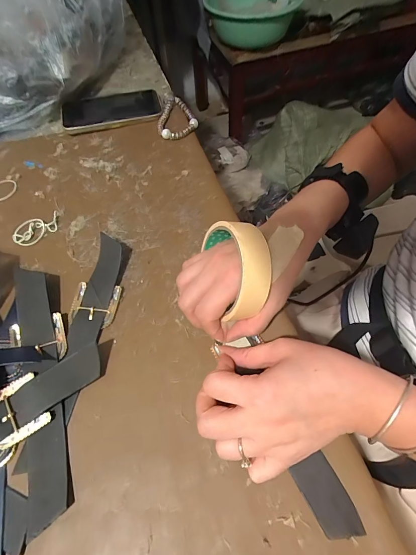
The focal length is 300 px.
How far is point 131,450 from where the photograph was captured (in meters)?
0.248

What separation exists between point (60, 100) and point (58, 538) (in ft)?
1.804

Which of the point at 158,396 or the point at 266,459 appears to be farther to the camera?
the point at 158,396

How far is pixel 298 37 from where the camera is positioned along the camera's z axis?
3.450 ft

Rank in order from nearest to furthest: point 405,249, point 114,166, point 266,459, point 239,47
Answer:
point 266,459, point 405,249, point 114,166, point 239,47

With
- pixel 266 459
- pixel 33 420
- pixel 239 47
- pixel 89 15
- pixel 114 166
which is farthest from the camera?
pixel 239 47

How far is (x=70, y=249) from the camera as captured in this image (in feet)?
1.176

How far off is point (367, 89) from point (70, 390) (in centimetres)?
196.5

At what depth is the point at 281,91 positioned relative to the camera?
3.953ft

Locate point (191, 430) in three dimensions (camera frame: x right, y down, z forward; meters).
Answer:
(-0.014, 0.129, 0.255)

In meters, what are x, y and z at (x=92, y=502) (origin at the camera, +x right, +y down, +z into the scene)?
(-0.089, 0.174, 0.233)

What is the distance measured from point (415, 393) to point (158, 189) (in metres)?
0.349

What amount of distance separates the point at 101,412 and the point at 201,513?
113mm

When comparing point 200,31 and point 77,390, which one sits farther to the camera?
point 200,31

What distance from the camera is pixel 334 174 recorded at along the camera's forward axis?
1.053 feet

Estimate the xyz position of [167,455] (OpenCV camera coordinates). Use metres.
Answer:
(-0.033, 0.145, 0.246)

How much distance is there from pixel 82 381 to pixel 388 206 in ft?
1.689

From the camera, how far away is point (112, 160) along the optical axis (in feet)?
1.447

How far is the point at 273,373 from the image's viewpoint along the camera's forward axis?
222 mm

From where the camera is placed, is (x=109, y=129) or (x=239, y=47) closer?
(x=109, y=129)

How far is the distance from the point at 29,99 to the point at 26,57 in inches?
2.09

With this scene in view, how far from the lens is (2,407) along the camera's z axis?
260 mm

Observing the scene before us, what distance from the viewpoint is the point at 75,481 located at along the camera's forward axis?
0.239 metres
